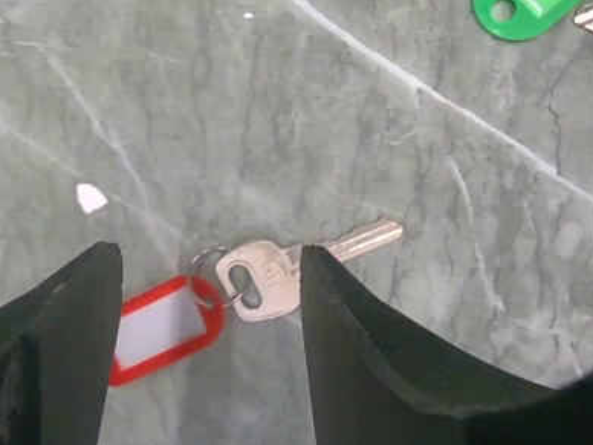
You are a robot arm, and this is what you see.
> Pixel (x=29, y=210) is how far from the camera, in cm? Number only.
19.0
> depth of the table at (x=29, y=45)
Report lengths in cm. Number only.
17.6
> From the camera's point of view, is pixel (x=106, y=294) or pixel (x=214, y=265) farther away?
pixel (x=214, y=265)
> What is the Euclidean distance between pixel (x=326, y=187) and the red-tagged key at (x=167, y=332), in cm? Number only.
6.5
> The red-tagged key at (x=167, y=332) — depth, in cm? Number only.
19.9
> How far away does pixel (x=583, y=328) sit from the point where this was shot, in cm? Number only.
19.6
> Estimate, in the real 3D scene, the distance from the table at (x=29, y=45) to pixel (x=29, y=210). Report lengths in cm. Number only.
4.8
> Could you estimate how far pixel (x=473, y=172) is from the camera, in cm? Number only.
18.4
